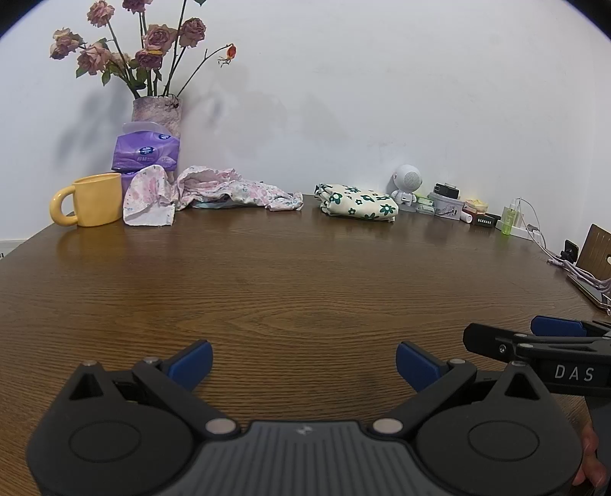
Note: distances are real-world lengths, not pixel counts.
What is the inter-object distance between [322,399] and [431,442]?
11.7 cm

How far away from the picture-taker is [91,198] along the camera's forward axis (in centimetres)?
35.4

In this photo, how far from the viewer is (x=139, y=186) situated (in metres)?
0.43

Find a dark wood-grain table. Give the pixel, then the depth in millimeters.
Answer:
(286, 275), 304 millimeters

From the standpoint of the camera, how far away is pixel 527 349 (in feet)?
0.35

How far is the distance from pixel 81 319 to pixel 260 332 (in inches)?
6.20

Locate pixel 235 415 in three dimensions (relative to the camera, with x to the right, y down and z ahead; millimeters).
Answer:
(-39, 77, 141)

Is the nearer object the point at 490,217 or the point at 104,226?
the point at 104,226

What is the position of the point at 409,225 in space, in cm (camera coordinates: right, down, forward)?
(23.5, -11.7, 60.5)

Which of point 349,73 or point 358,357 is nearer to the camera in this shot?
point 358,357

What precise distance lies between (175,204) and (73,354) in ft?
1.24

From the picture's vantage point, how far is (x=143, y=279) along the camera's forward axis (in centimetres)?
25.5

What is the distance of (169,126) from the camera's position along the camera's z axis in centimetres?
53.6

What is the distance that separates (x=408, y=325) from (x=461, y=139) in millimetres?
841

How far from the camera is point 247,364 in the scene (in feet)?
0.59

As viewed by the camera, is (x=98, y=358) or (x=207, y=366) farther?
(x=98, y=358)

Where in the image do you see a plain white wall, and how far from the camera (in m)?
(343, 95), 0.664 m

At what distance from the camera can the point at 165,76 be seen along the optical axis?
1.788 feet

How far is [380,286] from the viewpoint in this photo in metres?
0.31
